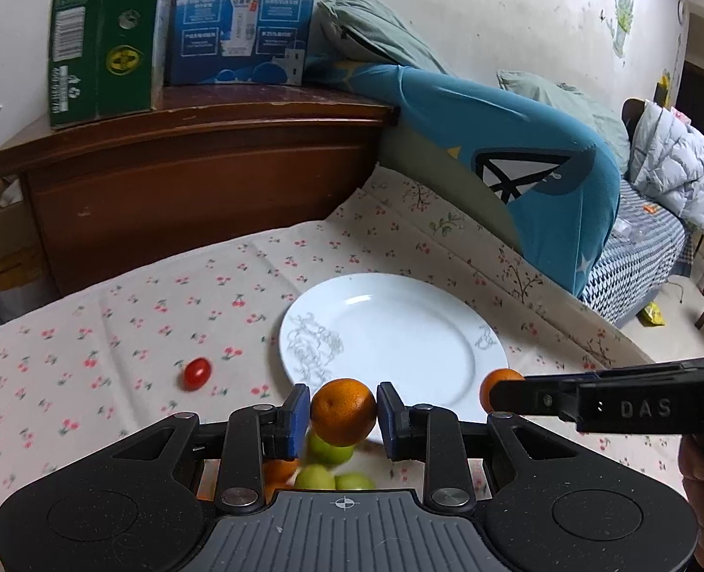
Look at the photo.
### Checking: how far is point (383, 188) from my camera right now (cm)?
47.3 centimeters

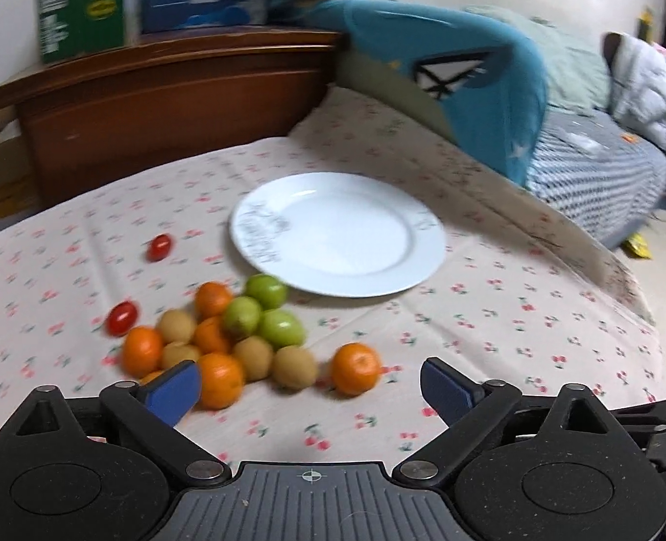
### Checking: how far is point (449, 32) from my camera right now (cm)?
32.7 centimeters

